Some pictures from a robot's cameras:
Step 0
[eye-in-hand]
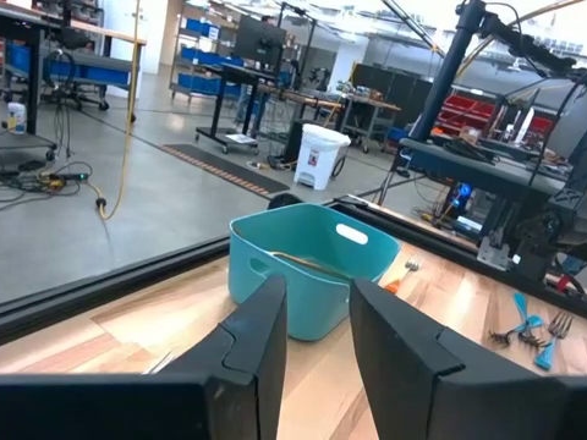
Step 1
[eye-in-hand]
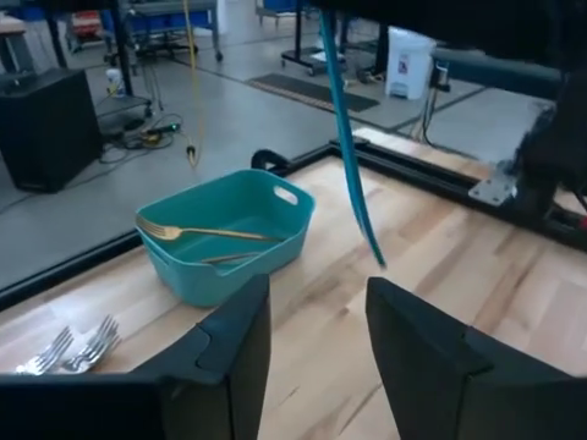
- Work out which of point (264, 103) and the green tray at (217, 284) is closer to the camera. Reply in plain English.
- The green tray at (217, 284) is closer.
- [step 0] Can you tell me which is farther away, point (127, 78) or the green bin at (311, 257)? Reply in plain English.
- Point (127, 78) is the more distant one.
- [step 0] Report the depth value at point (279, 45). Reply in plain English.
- It's 4.56 m away.
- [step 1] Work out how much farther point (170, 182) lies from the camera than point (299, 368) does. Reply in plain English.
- It's 2.18 m farther away.
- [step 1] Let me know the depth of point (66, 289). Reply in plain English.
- Maybe 0.48 m.
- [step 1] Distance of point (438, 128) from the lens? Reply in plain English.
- About 3.38 m from the camera.
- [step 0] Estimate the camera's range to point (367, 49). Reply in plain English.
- Roughly 5.29 m from the viewpoint.
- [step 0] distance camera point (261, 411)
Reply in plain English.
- 0.06 m or so.
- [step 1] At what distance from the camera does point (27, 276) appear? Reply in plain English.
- Approximately 0.46 m.
